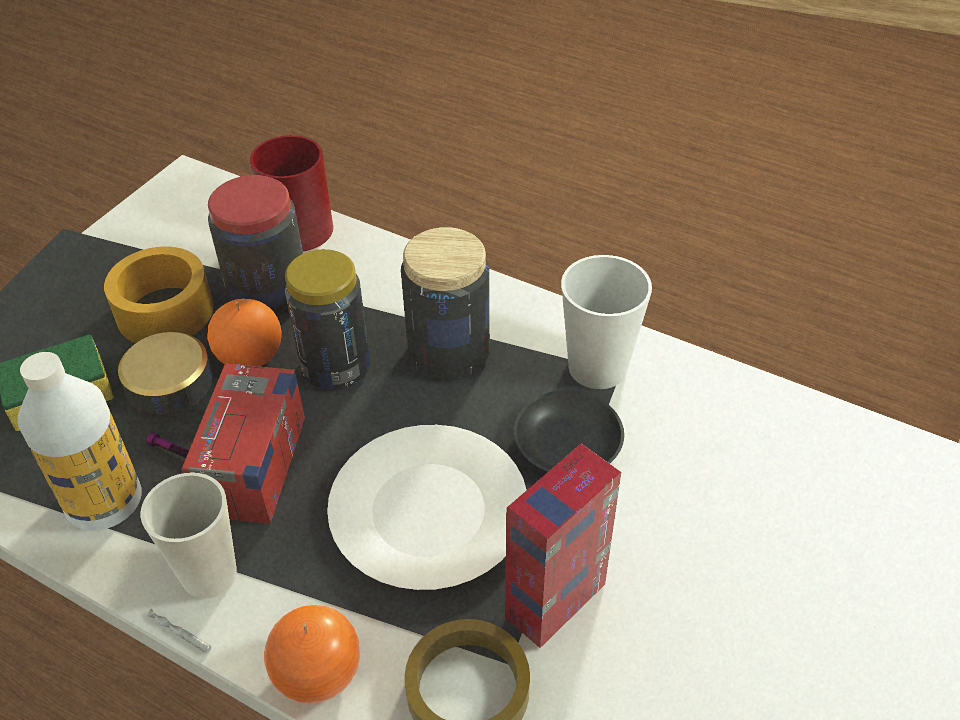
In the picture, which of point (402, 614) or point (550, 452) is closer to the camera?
point (402, 614)

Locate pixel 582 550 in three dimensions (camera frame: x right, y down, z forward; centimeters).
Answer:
(7.7, 14.3, 77.6)

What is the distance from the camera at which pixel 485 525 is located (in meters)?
0.897

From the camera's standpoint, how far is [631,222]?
2.479m

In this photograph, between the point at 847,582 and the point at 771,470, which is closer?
the point at 847,582

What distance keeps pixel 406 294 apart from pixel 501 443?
0.165 metres

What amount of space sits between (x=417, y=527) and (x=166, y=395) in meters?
0.277

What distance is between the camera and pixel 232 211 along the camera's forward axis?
3.304 feet

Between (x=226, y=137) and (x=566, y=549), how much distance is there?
7.371 ft

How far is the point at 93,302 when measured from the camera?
1107 mm

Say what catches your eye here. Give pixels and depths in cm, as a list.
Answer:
- jar (254,238): 100.7 cm
- plate (424,506): 91.4 cm

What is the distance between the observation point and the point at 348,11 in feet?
10.495

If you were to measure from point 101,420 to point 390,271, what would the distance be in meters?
0.392

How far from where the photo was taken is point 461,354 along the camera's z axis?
0.994 meters

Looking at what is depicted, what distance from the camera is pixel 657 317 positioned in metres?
2.255

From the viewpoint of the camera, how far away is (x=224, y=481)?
869 mm

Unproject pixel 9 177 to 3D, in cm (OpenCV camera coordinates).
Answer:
(-120.1, -46.6, 263.2)

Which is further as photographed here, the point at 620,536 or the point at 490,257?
the point at 490,257
